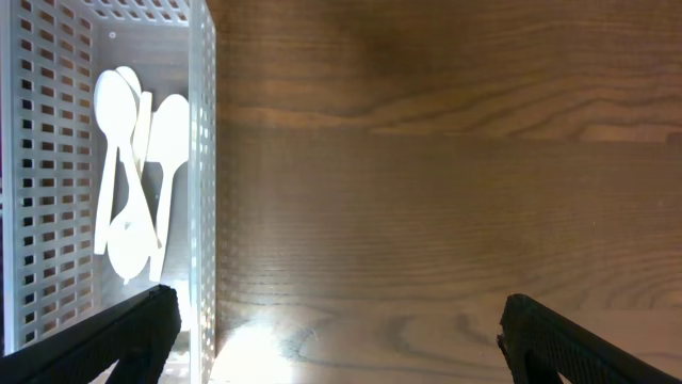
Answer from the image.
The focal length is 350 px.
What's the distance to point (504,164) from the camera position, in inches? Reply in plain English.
Looking through the camera, point (504,164) is about 13.8 in away.
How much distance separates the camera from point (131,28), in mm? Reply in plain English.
Point (131,28) has a depth from the camera of 310 mm.
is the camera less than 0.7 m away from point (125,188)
yes
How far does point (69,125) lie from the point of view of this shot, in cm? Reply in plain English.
Point (69,125) lies at roughly 27.9 cm from the camera.
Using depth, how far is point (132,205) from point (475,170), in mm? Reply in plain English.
distance from point (132,205) to point (475,170) is roughly 328 mm
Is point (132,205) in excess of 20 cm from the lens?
yes
